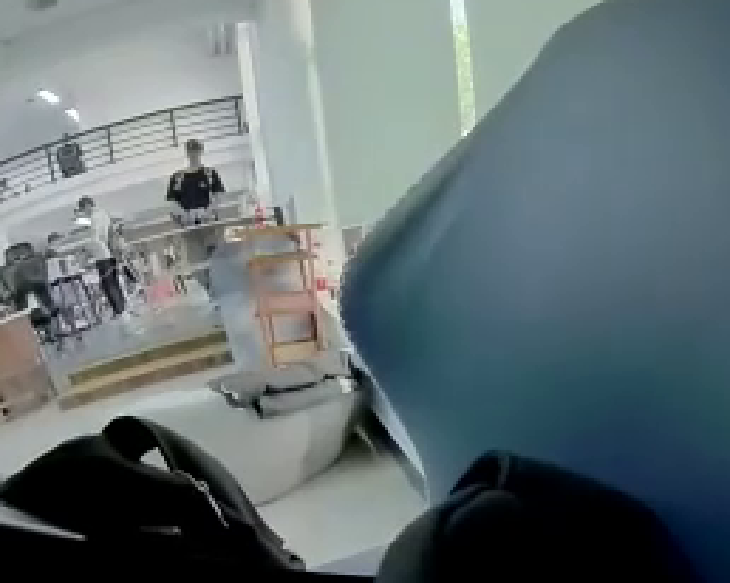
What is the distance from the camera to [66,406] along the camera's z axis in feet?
9.981

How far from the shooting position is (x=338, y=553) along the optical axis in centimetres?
89.8

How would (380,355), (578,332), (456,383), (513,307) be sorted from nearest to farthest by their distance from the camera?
(578,332), (513,307), (456,383), (380,355)

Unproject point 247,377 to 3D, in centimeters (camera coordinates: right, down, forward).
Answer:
(-29.2, 19.9, 104.1)

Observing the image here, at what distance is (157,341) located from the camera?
3.629m

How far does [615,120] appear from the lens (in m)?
0.187

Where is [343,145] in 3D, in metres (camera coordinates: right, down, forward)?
(-0.106, -0.698, 2.170)

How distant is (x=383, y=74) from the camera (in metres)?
1.482

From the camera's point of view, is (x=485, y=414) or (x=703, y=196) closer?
(x=703, y=196)

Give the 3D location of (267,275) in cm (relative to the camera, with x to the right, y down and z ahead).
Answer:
(-47.8, -8.6, 219.6)

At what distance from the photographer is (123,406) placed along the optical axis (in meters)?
2.727

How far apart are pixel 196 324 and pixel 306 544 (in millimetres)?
3315

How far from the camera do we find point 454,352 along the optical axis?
0.851 feet

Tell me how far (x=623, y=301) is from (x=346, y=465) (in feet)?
4.268

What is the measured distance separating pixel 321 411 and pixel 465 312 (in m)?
0.990

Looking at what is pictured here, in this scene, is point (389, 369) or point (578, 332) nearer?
point (578, 332)

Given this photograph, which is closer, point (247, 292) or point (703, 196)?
point (703, 196)

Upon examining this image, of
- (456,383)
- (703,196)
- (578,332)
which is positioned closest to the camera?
(703,196)

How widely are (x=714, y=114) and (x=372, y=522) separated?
109.4 centimetres

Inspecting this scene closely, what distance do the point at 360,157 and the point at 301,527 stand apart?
1470 millimetres

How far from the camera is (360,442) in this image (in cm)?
146.5

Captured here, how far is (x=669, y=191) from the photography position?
0.507 ft

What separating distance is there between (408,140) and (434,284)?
1150 millimetres
